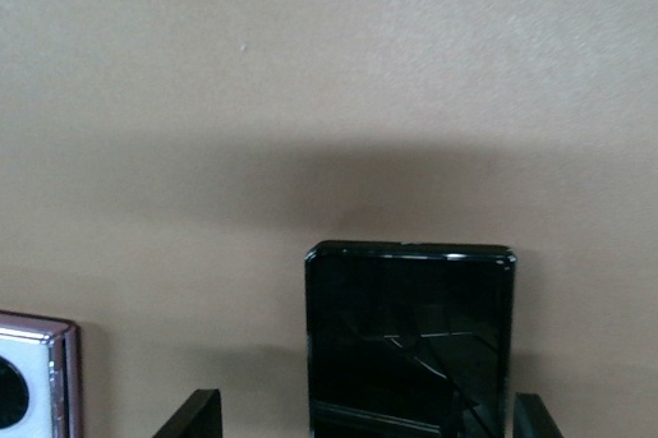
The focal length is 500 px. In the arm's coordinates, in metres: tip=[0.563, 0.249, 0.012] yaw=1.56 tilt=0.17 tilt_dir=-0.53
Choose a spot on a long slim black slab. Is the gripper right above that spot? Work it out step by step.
Long slim black slab: pixel (409, 378)
Where the gripper would land: (372, 390)
Error right in the picture ≈ 0.013 m
Error up in the picture ≈ 0.005 m
Picture right, in the arm's axes = (cos(yaw), sin(yaw)) = (cos(1.56), sin(1.56)) = (0.011, 1.000)
Picture up, in the arm's axes = (-sin(yaw), cos(yaw)) = (-1.000, 0.011)
Move = error right * picture right + error up * picture up = 0.013 * (0.011, 1.000) + 0.005 * (-1.000, 0.011) = (-0.005, 0.013) m
New position = tip + move = (0.563, 0.249) + (-0.005, 0.013) = (0.558, 0.262) m
Length of the move = sqrt((-0.005)^2 + 0.013^2) = 0.014 m
Lined up (within 0.02 m)? 0.014 < 0.02, so yes
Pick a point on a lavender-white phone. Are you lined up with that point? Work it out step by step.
Lavender-white phone: pixel (26, 395)
Where the gripper would land: (372, 390)
Error right in the picture ≈ -0.128 m
Error up in the picture ≈ -0.004 m
Picture right, in the arm's axes = (cos(yaw), sin(yaw)) = (cos(1.56), sin(1.56)) = (0.011, 1.000)
Picture up, in the arm's axes = (-sin(yaw), cos(yaw)) = (-1.000, 0.011)
Move = error right * picture right + error up * picture up = -0.128 * (0.011, 1.000) + (-0.004) * (-1.000, 0.011) = (0.003, -0.128) m
New position = tip + move = (0.563, 0.249) + (0.003, -0.128) = (0.566, 0.121) m
Length of the move = sqrt(0.003^2 + (-0.128)^2) = 0.128 m
Lined up (within 0.02 m)? 0.128 >= 0.02, so no
